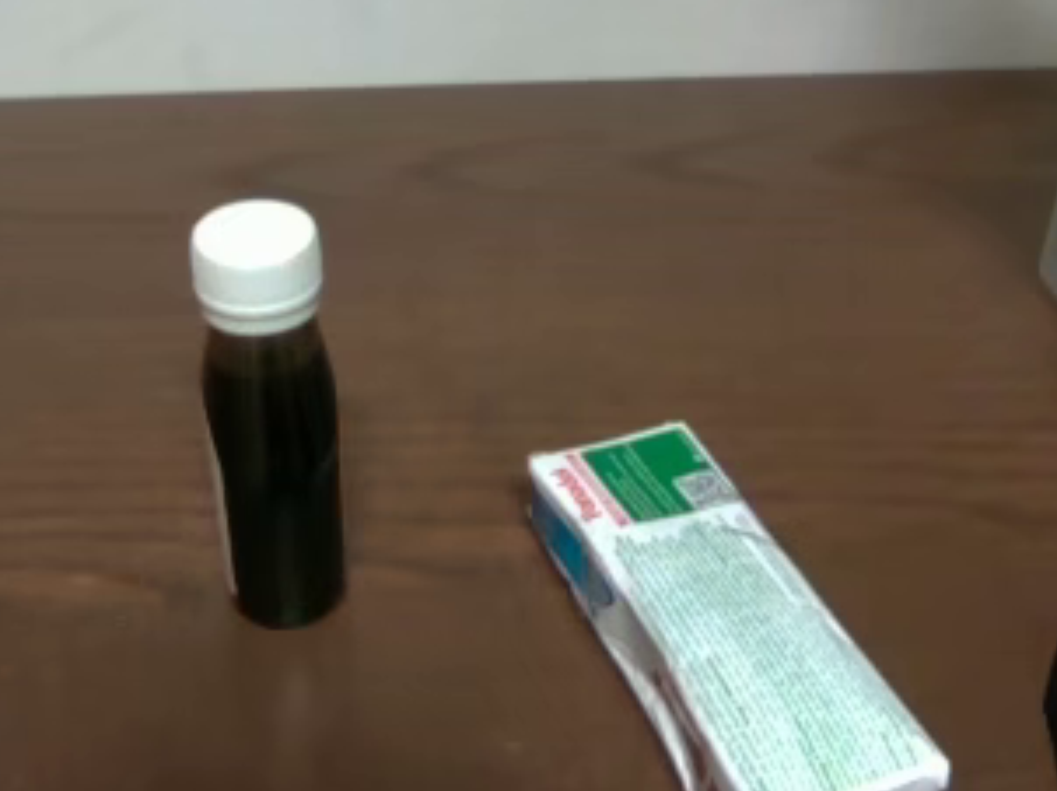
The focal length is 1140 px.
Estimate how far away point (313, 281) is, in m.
0.266
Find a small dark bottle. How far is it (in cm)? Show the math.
Position in the image: (253, 246)
Opposite edges: (209, 418), (334, 408)
Apparent span = sqrt((334 - 209)**2 + (418 - 408)**2) = 125 px
Physical span ~ 3.0 cm
Distance = focal length * physical span / apparent span = 1140 * 3.0 / 125 = 27.4 cm
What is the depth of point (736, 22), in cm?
61.8
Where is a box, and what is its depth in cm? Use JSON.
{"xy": [813, 771], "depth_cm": 24.0}
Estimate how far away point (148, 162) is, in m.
0.538
